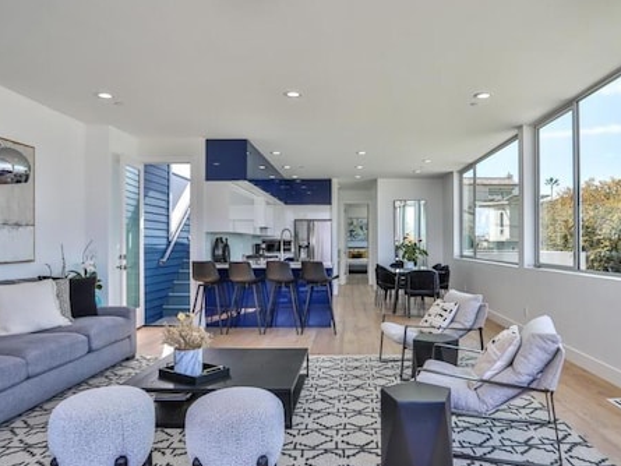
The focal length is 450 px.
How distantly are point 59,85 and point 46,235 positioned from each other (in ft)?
5.59

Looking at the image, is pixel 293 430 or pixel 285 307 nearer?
pixel 293 430

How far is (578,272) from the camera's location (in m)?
4.37

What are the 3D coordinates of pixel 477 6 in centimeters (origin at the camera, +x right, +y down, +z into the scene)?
(106, -143, 279)

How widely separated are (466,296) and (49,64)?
4147mm

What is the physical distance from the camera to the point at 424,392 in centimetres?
221

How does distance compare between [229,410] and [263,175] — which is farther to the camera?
[263,175]

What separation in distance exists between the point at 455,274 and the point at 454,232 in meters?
0.94

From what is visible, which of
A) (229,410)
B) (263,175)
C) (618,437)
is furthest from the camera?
(263,175)

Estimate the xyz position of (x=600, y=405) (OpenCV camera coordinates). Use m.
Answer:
(2.21, 1.31, 3.15)

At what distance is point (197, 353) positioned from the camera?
301 centimetres

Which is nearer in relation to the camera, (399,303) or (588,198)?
(588,198)

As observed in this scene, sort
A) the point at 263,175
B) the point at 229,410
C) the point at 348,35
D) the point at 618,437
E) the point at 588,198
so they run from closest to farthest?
the point at 229,410 < the point at 618,437 < the point at 348,35 < the point at 588,198 < the point at 263,175

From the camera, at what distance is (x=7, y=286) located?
13.5 feet

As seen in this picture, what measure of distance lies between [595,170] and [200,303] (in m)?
5.21

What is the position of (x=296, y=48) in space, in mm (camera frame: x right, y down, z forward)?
(-93, -1416, 3517)

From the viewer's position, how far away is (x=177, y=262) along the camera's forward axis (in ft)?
26.8

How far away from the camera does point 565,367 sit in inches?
164

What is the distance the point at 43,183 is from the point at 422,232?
777cm

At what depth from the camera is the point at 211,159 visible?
261 inches

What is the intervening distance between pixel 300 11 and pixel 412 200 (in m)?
8.17

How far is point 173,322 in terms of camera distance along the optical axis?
7142mm

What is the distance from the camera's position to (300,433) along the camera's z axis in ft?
9.50
